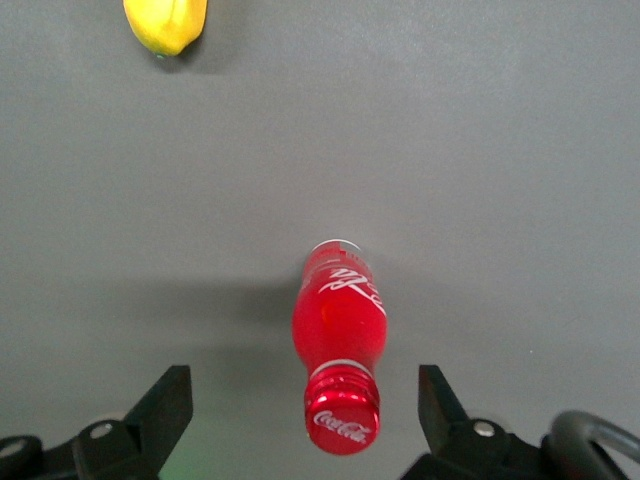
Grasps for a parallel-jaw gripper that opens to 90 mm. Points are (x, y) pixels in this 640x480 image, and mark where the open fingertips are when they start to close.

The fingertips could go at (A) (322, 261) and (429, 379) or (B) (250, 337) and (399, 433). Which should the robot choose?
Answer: B

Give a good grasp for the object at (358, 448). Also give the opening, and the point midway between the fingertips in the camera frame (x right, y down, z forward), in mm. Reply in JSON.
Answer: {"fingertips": [[276, 360], [398, 347]], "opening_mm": 48, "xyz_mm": [5, 45, 152]}

